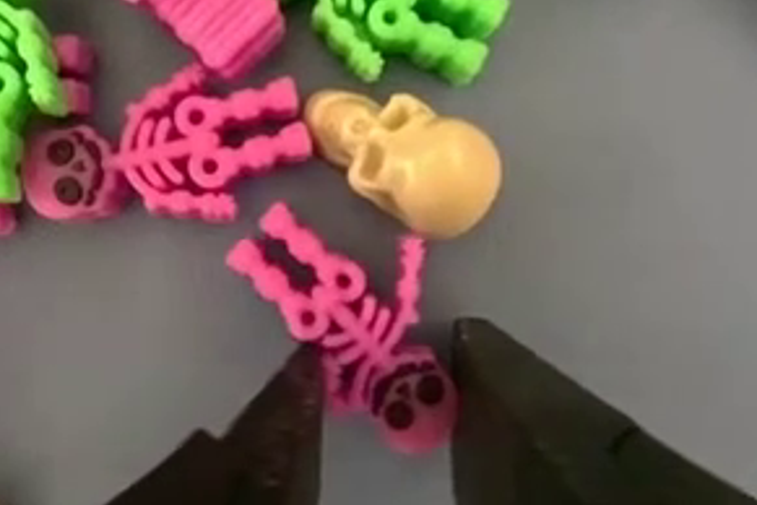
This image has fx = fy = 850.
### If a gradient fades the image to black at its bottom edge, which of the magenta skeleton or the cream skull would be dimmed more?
The magenta skeleton

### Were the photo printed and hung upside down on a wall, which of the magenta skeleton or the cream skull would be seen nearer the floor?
The cream skull

